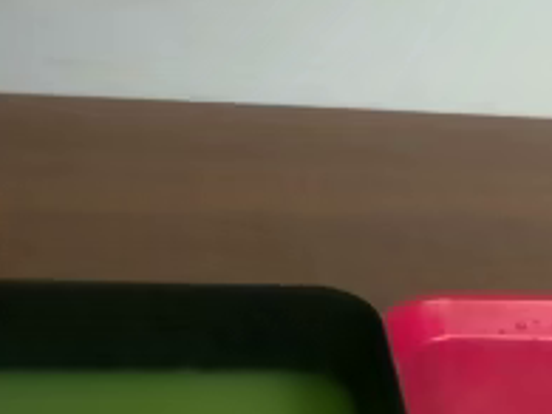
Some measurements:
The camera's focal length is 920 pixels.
Q: Which object has the greater depth, the spot at x=52, y=344 or the spot at x=230, y=270?
A: The farther one is the spot at x=230, y=270.
Q: what depth is the spot at x=41, y=94 at
Report lengths in inches. No need to be exact.
A: The camera is 25 inches from the spot at x=41, y=94.
Q: What's the 3D distance the spot at x=52, y=344 to the spot at x=205, y=324 (inches)? No need to be exact.
A: It's about 2 inches.
Q: Give me the depth of the spot at x=205, y=324. Report lengths in inches. No need to be exact.
A: About 14 inches from the camera.
Q: The spot at x=349, y=304 or the spot at x=250, y=9: which one is farther away from the camera?
A: It would be the spot at x=250, y=9.
Q: What's the z-distance of the spot at x=188, y=191 from the camera (inches)? No need to be exact.
A: Close to 21 inches.
Q: need distance the spot at x=188, y=191 to the spot at x=250, y=9
Report lengths in inches. No need to be exact.
A: They're about 6 inches apart.
